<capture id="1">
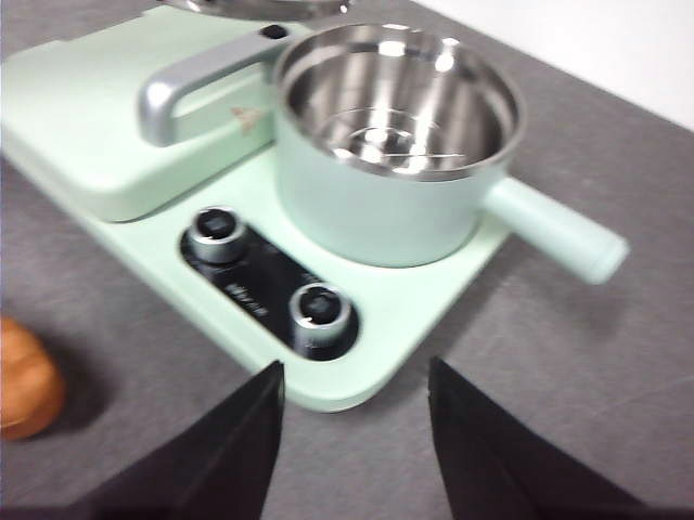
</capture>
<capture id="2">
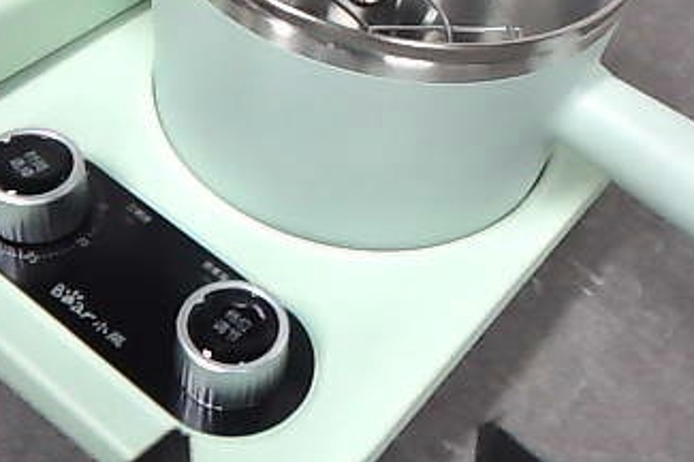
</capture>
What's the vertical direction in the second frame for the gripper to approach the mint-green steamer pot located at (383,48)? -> Up.
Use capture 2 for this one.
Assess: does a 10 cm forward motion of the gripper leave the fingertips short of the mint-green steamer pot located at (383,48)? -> Yes.
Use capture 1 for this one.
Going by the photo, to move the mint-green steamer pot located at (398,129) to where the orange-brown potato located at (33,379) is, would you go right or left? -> Left.
